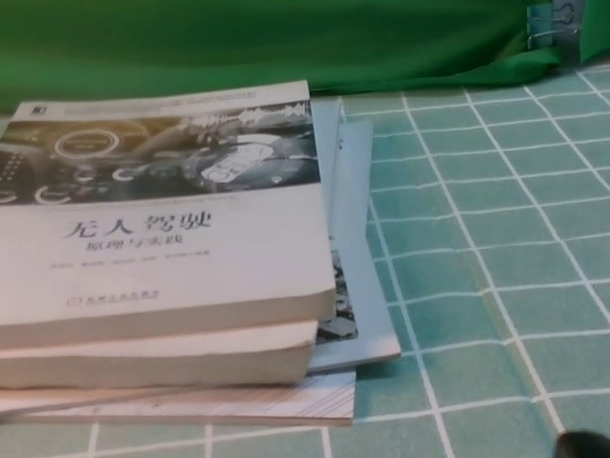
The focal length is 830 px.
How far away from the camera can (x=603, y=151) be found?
526mm

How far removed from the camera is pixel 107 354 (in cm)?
35.1

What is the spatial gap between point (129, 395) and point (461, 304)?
16.4 cm

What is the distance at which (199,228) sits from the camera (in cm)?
40.5

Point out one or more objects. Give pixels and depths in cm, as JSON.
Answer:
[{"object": "stacked paperback books", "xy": [125, 250], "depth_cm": 39.5}]

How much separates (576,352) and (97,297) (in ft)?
0.701

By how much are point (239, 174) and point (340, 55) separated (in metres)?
0.214

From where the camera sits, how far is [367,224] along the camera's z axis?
480 millimetres

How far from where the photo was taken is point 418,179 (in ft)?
1.707

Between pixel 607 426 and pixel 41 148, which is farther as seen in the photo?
pixel 41 148

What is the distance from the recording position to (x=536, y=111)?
0.590 meters

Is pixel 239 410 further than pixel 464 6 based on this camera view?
No

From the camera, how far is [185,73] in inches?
24.40

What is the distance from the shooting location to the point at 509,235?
454mm

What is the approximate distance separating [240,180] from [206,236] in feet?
0.190

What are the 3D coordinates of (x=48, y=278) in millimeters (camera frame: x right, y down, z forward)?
(-115, 23, 381)

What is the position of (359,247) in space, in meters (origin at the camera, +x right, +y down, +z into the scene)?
(0.029, 0.010, 0.439)

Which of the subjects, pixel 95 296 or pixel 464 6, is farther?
pixel 464 6
